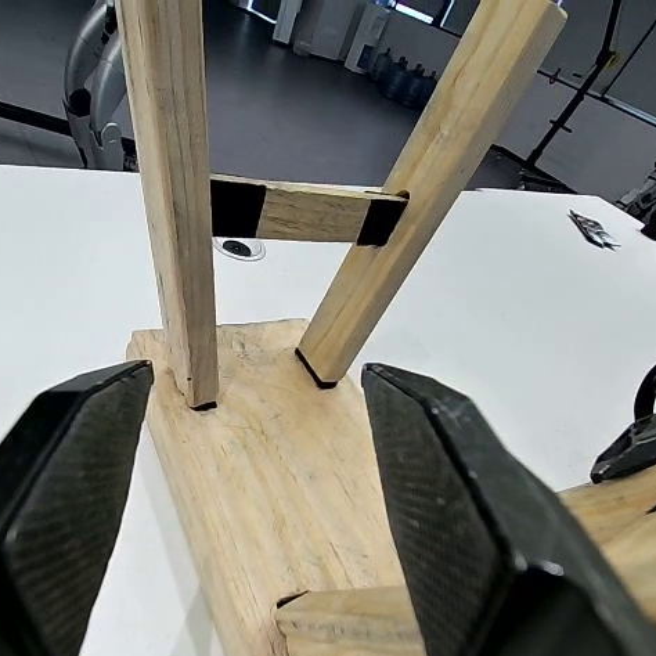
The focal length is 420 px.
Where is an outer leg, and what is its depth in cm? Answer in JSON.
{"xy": [508, 38], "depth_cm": 15.9}
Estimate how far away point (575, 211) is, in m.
0.997
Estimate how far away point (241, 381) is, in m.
0.252
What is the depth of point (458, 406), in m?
0.070
